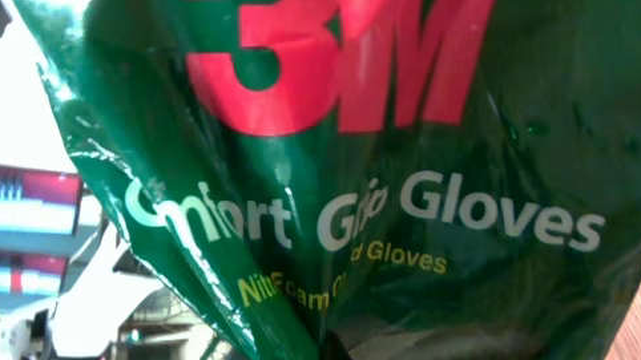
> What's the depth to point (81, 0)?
6.7 centimeters
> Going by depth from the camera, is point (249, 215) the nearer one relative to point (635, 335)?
yep
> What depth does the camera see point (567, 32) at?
7.9 centimeters
